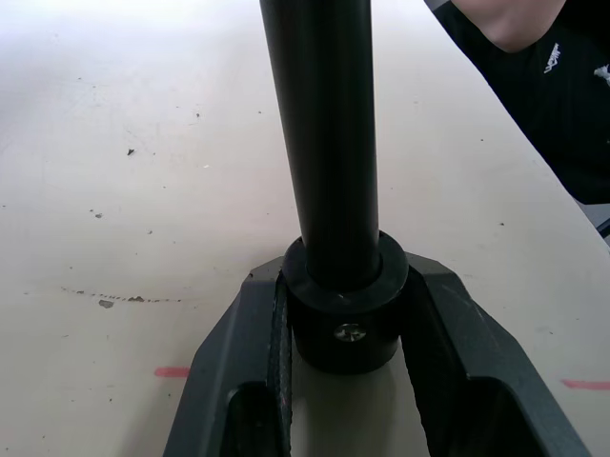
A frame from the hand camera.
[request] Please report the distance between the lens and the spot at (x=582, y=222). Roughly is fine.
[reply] 14 centimeters.
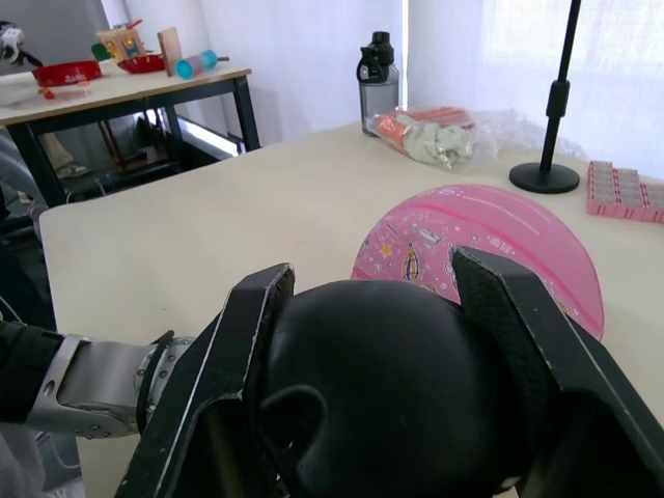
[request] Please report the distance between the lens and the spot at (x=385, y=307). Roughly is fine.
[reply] 7 centimeters.
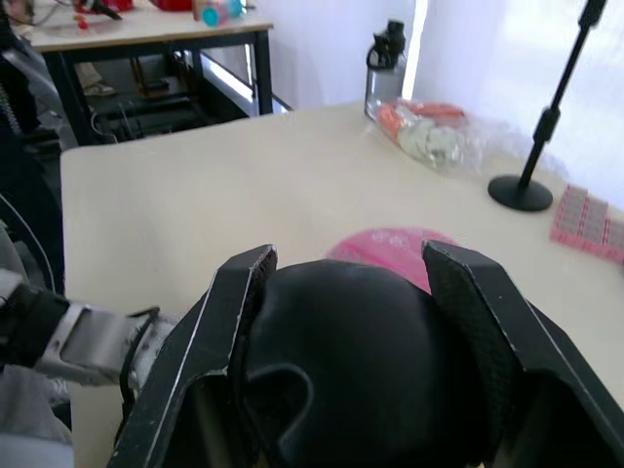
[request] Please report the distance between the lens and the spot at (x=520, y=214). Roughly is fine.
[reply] 62 centimeters.
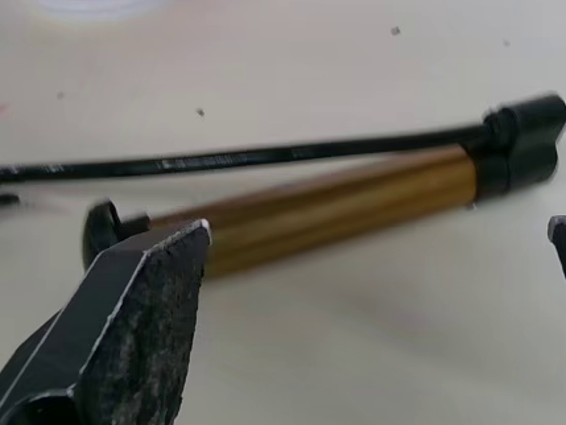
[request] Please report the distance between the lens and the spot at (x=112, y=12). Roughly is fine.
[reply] 33 centimeters.
